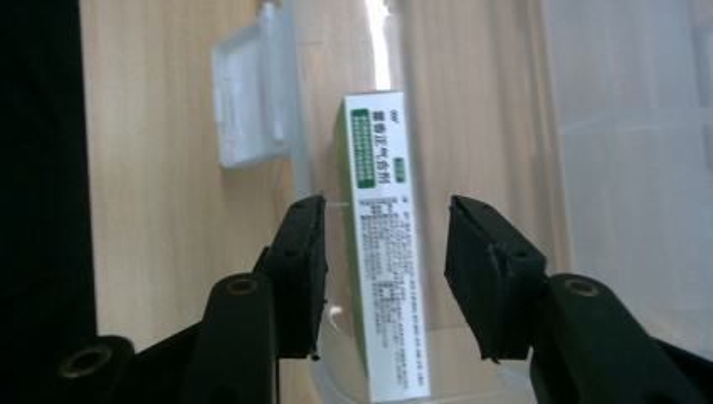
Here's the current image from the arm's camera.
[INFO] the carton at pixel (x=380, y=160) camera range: 16.5 cm.
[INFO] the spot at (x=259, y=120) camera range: 18.7 cm.
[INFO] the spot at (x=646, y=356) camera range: 5.1 cm.
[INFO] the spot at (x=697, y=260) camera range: 28.4 cm.
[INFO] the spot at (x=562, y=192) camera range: 27.5 cm.
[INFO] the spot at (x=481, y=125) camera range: 27.1 cm.
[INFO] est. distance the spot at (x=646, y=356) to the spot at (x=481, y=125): 23.9 cm.
